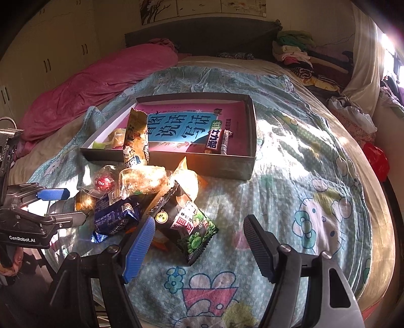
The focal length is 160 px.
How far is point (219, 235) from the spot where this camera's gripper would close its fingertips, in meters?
0.041

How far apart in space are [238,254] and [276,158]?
152 millimetres

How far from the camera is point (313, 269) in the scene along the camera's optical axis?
56mm

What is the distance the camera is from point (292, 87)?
0.479 m

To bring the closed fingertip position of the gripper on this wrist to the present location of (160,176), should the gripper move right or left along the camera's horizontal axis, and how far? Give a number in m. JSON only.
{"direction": "left", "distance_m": 0.041}

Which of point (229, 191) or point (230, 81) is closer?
point (229, 191)

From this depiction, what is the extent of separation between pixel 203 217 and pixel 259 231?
69mm

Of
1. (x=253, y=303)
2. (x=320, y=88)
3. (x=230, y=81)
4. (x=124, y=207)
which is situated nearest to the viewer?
(x=253, y=303)

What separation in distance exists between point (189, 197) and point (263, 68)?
1.083 m

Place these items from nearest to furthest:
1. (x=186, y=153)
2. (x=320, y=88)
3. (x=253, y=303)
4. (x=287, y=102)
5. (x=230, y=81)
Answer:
(x=253, y=303) → (x=186, y=153) → (x=287, y=102) → (x=230, y=81) → (x=320, y=88)

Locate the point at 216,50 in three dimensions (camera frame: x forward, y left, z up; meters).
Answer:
(1.425, -0.190, 1.542)

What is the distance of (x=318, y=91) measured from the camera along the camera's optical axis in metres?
0.999

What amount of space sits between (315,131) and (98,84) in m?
0.823

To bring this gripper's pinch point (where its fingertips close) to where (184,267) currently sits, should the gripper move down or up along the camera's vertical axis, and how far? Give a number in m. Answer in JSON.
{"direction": "down", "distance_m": 0.056}

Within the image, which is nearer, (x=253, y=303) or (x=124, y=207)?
(x=253, y=303)

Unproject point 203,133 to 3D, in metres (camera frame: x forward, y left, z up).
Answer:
(0.260, -0.006, 0.074)

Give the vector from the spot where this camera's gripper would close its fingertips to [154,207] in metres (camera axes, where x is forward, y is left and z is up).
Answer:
(0.011, 0.044, 0.007)

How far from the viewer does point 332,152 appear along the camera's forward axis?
204 mm

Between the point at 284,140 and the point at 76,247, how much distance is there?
1.211 ft

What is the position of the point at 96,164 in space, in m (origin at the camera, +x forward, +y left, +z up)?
(0.229, 0.183, 0.022)

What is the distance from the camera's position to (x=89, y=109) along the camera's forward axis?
34.1 centimetres

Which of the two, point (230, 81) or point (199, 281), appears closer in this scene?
point (199, 281)

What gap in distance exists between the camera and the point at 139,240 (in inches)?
3.33

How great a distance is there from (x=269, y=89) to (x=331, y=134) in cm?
33.6

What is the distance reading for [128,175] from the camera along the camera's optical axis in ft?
0.507

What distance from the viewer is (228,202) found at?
0.177 meters

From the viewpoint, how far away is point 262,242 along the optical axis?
0.259 ft
